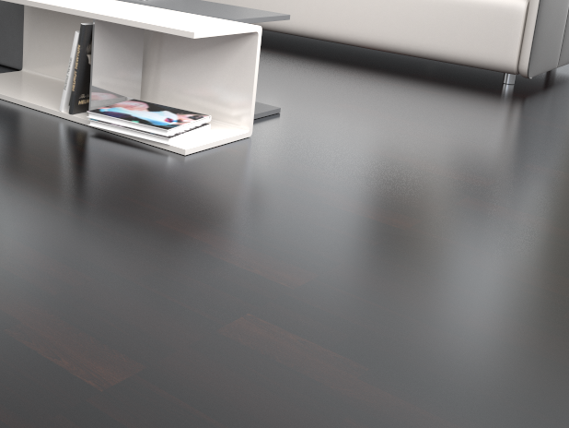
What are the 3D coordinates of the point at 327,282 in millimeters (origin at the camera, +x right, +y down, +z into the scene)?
(72, 116, 1434)

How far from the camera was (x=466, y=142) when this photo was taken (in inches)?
97.2

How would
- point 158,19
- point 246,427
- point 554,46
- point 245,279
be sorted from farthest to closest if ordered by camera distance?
point 554,46 > point 158,19 > point 245,279 > point 246,427

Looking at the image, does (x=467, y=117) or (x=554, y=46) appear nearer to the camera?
(x=467, y=117)

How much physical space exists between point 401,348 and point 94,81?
51.7 inches

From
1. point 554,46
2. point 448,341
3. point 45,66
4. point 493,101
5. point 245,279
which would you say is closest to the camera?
point 448,341

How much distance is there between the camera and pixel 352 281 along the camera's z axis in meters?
1.45

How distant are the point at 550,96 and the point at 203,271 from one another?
7.66ft

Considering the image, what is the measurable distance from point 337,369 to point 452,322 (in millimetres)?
267

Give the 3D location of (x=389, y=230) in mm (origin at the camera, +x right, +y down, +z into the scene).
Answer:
(215, 30, 1706)

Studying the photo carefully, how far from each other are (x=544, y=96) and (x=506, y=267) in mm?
1923

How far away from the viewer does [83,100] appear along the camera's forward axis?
224 centimetres

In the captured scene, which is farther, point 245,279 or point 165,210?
point 165,210

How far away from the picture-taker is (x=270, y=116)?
2.52 metres

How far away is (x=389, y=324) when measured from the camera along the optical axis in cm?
132

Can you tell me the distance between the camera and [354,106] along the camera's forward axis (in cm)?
278

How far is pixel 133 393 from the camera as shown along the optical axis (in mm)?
1057

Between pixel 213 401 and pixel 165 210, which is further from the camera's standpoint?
pixel 165 210

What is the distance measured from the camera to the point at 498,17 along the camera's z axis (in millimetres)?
3353

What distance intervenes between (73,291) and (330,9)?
2739mm

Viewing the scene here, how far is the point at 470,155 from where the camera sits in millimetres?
2332

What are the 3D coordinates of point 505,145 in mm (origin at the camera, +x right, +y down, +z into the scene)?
(662, -209, 2487)

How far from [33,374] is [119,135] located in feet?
3.81
